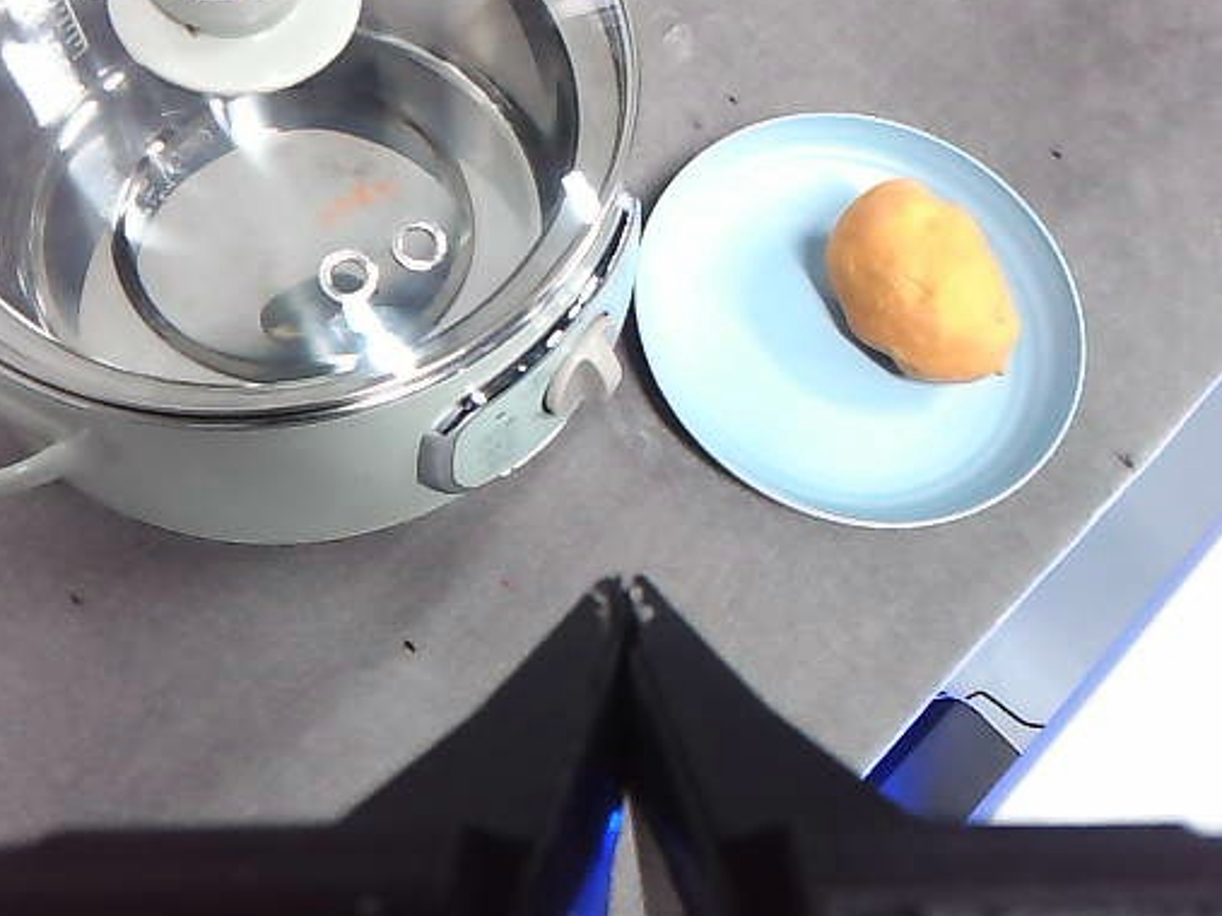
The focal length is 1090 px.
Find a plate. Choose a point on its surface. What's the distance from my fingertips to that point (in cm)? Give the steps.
Where the fingertips would meet: at (622, 613), depth ≈ 13.3 cm
Plate: at (837, 437), depth ≈ 46.5 cm
Forward = object depth - fingertip depth = 46.5 - 13.3 = 33.2 cm
Right of the fingertips ≈ 9.1 cm
Down from the fingertips ≈ -0.7 cm
Distance = √(forward² + right² + down²) = √(33.2² + 9.1² + (-0.7)²) = 34.4 cm
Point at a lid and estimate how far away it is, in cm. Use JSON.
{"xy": [333, 131], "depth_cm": 45.0}
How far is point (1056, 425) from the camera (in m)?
0.466
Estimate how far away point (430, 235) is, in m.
0.437
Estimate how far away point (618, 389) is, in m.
0.469
